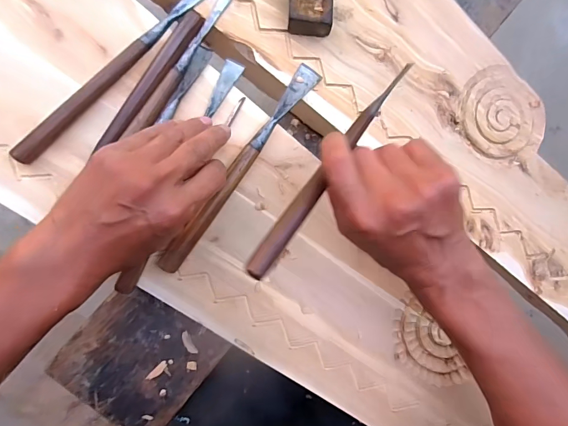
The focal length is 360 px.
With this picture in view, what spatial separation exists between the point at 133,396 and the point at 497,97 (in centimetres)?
54.5

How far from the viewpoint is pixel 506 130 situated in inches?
15.76

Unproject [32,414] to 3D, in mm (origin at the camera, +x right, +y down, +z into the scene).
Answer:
(-609, 492, 934)

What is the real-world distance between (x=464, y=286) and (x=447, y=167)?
96 mm

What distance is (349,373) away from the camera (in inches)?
14.87

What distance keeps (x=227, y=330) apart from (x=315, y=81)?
0.275 metres

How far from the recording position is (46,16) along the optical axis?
0.375 metres

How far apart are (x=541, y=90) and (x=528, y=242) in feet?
3.163

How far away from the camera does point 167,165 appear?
0.935ft

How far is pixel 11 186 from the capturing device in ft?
1.193

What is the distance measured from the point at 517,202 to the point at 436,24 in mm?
225

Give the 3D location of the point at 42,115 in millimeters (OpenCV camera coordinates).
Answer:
(-228, -93, 363)

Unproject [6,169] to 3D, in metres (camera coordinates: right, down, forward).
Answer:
(-0.261, -0.041, 0.364)

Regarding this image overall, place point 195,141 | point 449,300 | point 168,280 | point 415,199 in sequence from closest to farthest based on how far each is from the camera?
point 415,199 → point 449,300 → point 195,141 → point 168,280

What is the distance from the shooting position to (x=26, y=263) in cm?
27.6

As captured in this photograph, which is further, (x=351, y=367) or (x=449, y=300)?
(x=351, y=367)

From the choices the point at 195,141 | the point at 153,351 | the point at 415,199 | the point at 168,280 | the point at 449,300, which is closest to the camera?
the point at 415,199

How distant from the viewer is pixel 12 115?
0.364 meters

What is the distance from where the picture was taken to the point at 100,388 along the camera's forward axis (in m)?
0.422

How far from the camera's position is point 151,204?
27.2cm

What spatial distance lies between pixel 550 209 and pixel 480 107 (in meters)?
0.148

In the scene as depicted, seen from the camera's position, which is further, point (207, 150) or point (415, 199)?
point (207, 150)

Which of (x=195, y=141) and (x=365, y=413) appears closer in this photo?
(x=195, y=141)
